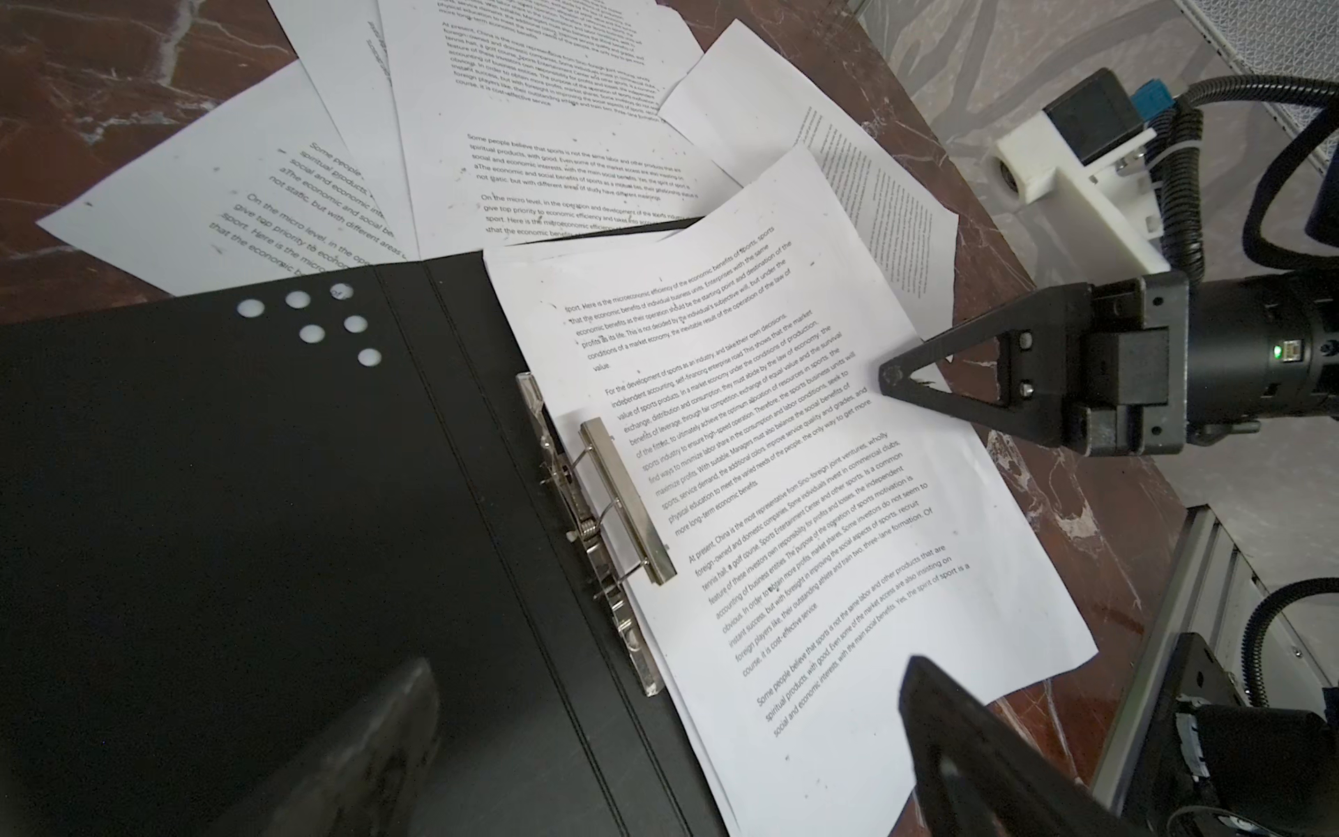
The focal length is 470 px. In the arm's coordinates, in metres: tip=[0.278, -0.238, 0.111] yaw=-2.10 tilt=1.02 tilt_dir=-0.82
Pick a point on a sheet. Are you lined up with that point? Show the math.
Sheet: pixel (746, 106)
Spot straight below the gripper: (547, 686)
Error right in the image: about 0.118 m
Error up in the image: about 0.402 m
Image right, in the arm's axes = (cos(yaw), sin(yaw)) = (cos(-2.10), sin(-2.10)) = (-0.505, -0.863)
Image up, in the arm's axes = (-sin(yaw), cos(yaw)) = (0.863, -0.505)
Move = error right * image right + error up * image up = 0.118 * (-0.505, -0.863) + 0.402 * (0.863, -0.505) = (0.287, -0.305) m
Goal = tip + move = (0.278, -0.238) + (0.287, -0.305) = (0.565, -0.543) m
Length of the move = sqrt(0.287^2 + (-0.305)^2) = 0.419 m
Lined up (within 0.02 m)? 0.419 >= 0.02, so no
